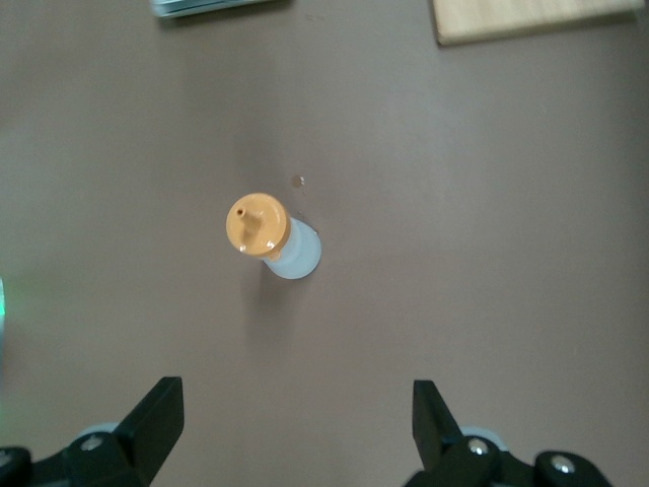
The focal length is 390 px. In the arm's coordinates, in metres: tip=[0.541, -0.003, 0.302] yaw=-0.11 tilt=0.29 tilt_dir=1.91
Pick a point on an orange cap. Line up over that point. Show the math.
Orange cap: at (258, 223)
Spot straight below the gripper: (350, 333)
Offset right in the image ≈ -0.062 m
Offset up in the image ≈ 0.101 m
Image right, in the arm's axes = (cos(yaw), sin(yaw)) = (cos(-0.11), sin(-0.11)) = (0.994, -0.110)
Image up, in the arm's axes = (-sin(yaw), cos(yaw)) = (0.110, 0.994)
Move = offset right * image right + offset up * image up = -0.062 * (0.994, -0.110) + 0.101 * (0.110, 0.994) = (-0.051, 0.107) m
New position = tip + move = (0.541, -0.003) + (-0.051, 0.107) = (0.490, 0.104) m
Length of the move = sqrt((-0.051)^2 + 0.107^2) = 0.119 m
Lined up before moving (within 0.02 m)? 0.119 >= 0.02, so no
